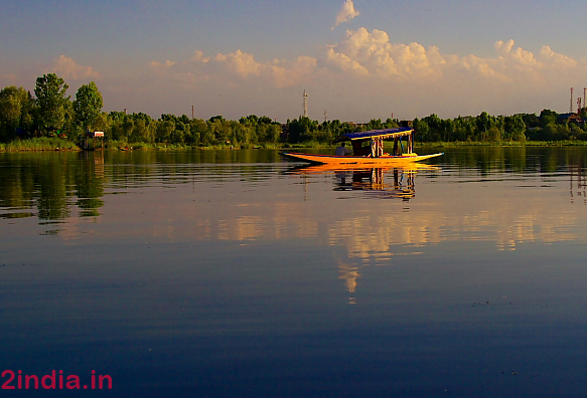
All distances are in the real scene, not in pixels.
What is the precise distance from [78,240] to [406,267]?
9278 mm

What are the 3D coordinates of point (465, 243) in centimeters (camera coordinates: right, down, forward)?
(441, 115, 1870)

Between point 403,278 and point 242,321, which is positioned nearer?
point 242,321

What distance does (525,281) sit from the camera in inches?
549

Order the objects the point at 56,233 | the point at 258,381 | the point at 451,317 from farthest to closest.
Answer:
the point at 56,233, the point at 451,317, the point at 258,381

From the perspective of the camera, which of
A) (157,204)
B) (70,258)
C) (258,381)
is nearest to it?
(258,381)

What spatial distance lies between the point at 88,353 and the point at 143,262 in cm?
655

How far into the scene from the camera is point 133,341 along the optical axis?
10689 millimetres

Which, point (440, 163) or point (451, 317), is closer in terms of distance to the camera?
point (451, 317)

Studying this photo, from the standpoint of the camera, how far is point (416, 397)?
8.48 meters

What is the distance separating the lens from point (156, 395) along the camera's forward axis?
8.83 m

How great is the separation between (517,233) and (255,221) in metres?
8.38

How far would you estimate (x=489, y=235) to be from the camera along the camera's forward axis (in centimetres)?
2003

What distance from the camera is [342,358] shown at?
9.67m

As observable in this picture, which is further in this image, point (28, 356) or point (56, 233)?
point (56, 233)

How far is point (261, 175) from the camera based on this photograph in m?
53.0

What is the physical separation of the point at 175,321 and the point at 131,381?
8.21 feet

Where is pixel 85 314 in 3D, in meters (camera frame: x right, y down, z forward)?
(-3.37, 1.86, 12.27)

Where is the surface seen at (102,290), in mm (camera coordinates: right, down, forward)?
(-3518, 1692, 13916)

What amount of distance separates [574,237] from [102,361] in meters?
13.9

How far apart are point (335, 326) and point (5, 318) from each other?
17.4 feet

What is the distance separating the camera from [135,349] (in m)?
10.3

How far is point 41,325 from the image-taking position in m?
11.6
